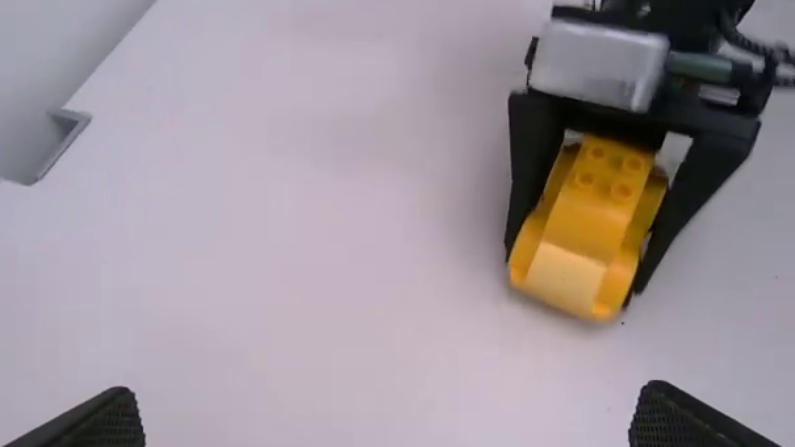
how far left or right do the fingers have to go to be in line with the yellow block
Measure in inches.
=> 3.4 in to the right.
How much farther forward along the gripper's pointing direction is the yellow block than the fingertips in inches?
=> ~5.3 in.
